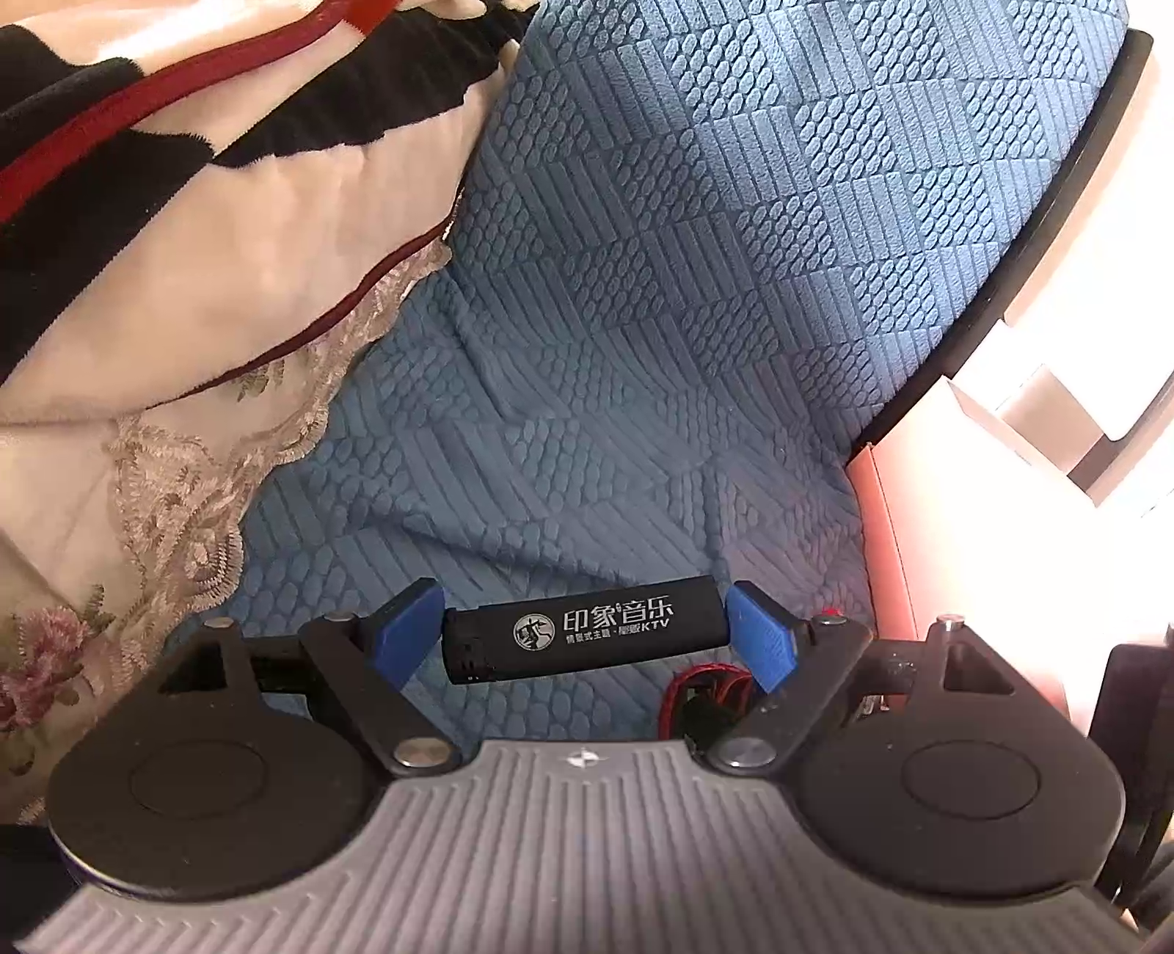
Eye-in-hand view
Prompt: Tell me if the black lighter would slide into a 40 millimeters opening without touching the sides. True or false?
Response: True.

Prompt: How far does the camera sit from the black lighter in millimetres? Number only.
Response: 129

